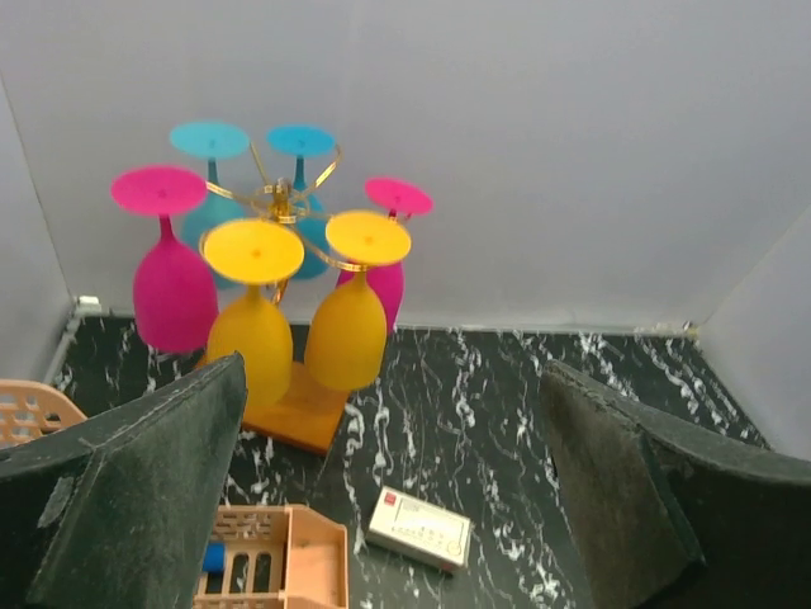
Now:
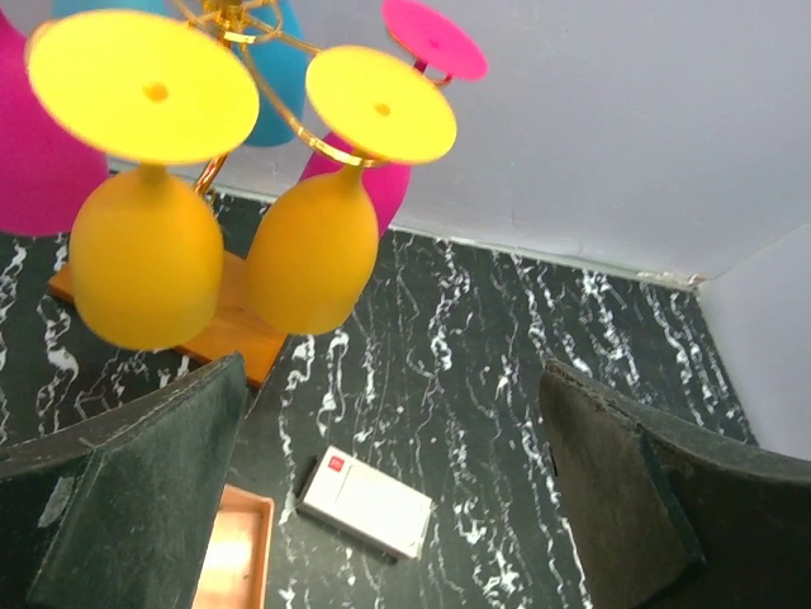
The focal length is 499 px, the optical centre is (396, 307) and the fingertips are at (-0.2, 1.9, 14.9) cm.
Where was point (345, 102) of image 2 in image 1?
[347, 239]
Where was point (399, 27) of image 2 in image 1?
[376, 193]
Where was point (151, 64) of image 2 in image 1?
[251, 241]
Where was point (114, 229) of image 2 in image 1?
[233, 328]
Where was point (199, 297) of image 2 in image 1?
[277, 372]
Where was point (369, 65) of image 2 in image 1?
[359, 218]
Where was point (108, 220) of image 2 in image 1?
[229, 324]
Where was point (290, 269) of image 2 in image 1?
[332, 344]
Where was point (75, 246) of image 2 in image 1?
[210, 346]
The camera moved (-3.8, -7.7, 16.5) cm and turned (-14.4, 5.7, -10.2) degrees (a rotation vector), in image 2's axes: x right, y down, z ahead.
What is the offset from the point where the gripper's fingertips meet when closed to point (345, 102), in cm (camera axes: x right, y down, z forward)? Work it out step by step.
Same point in image 1: (347, 239)
Lens distortion: small
Without the rotation = (347, 239) rotated by (14.4, -5.7, 10.2) degrees = (317, 89)
Shift in x = 317 - 345 = -28 px
Pixels from centre = 317 - 396 = -79 px
Depth = (focal length · move right - pixels from centre · move ahead) / shift = (499 · (-3.8) - (-79) · 16.5) / (-28) = (-1896.2 - (-1303.5)) / (-28) = -592.7 / (-28) = 21.2 cm
Right of the camera = (x - centre x) · depth / focal length = (345 - 396) · 21.2 / 499 = -2.2 cm
Down from the camera = (y - centre y) · depth / focal length = (102 - 307) · 21.2 / 499 = -8.7 cm
From the fingertips = (right, down, depth) - fingertips = (-2.2, -8.7, 21.2) - (-0.2, 1.9, 14.9) = (-2.0, -10.6, 6.3) cm
Would closing now pinch that exact spot? no
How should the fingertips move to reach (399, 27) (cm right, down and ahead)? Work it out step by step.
Same point in image 1: (376, 193)
Lens distortion: small
Without the rotation = (376, 193) rotated by (14.4, -5.7, 10.2) degrees = (356, 42)
Shift in x = 356 - 399 = -43 px
Pixels from centre = 356 - 396 = -40 px
Depth = (focal length · move right - pixels from centre · move ahead) / shift = (499 · (-3.8) - (-40) · 16.5) / (-43) = (-1896.2 - (-660)) / (-43) = -1236.2 / (-43) = 28.7 cm
Right of the camera ≈ 0.2 cm
Down from the camera ≈ -16.3 cm
From the fingertips = (right, down, depth) - fingertips = (0.2, -16.3, 28.7) - (-0.2, 1.9, 14.9) = (0.4, -18.2, 13.8) cm
Would closing now pinch that exact spot? no
